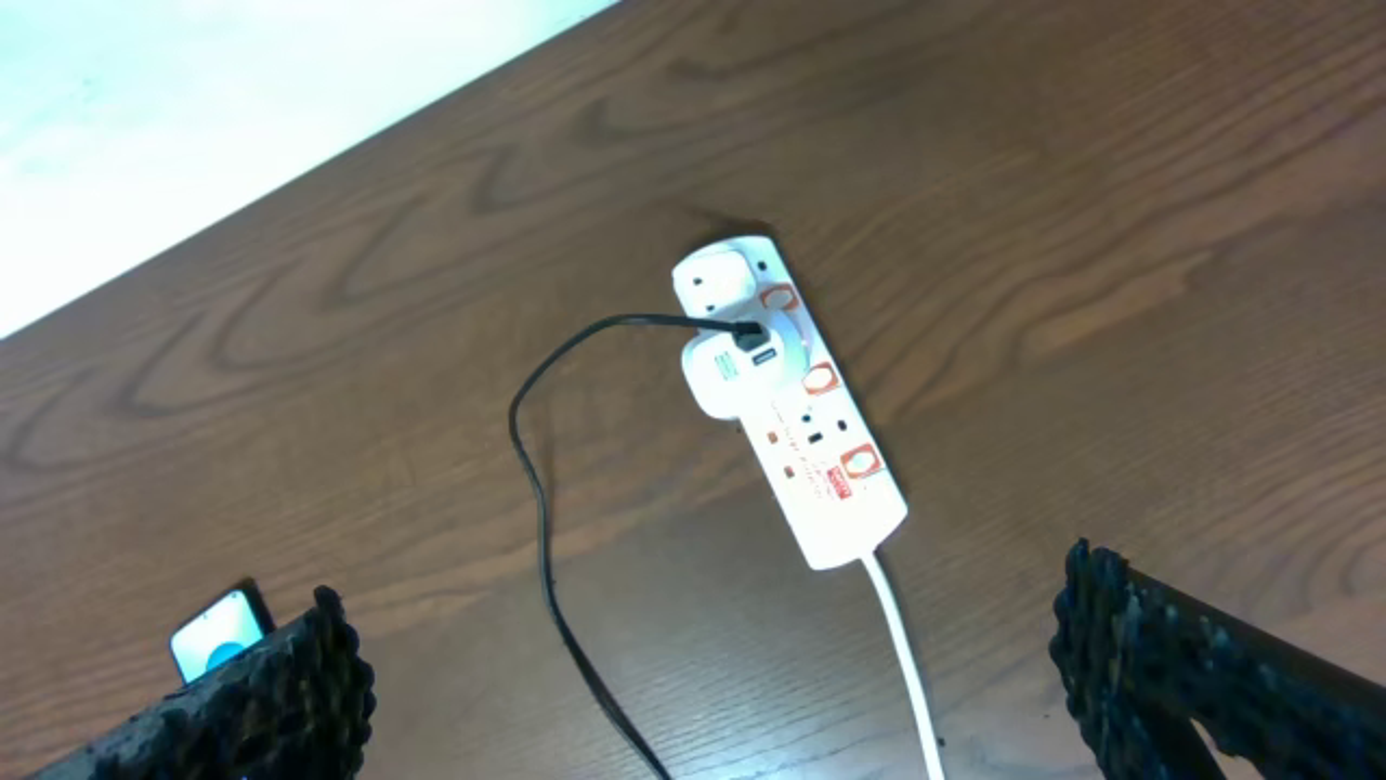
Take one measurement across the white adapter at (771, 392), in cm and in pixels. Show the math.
Actual size ≈ 20.8 cm
Edge pixels: (698, 250), (858, 560)
Size in pixels = √((858 - 698)² + (560 - 250)²) = 349 px
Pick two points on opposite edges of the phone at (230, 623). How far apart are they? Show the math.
Actual size ≈ 7.9 cm
Edge pixels: (173, 659), (263, 603)
Size in pixels = √((263 - 173)² + (659 - 603)²) = 106 px
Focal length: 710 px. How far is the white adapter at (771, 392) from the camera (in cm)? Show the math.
Distance from the camera = focal length × actual size / size in pixels = 710 × 20.8 / 349 = 42.3 cm
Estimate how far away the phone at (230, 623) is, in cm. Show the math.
Distance from the camera = focal length × actual size / size in pixels = 710 × 7.9 / 106 = 52.9 cm
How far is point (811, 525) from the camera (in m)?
0.41
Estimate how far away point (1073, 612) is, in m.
0.09
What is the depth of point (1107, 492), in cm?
40.2
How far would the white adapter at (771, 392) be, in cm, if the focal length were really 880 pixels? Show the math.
Distance from the camera = focal length × actual size / size in pixels = 880 × 20.8 / 349 = 52.4 cm
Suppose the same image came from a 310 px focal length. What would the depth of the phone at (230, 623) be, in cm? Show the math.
Distance from the camera = focal length × actual size / size in pixels = 310 × 7.9 / 106 = 23.1 cm
